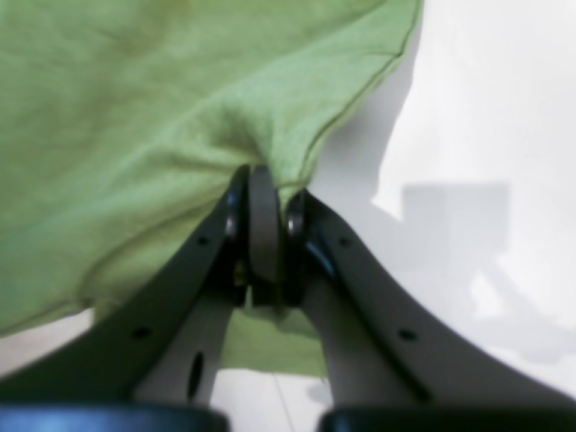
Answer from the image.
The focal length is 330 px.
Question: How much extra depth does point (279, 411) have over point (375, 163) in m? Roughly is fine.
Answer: 0.04 meters.

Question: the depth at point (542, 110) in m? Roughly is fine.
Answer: 0.15 meters.

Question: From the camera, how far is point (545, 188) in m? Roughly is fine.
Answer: 0.16 meters.

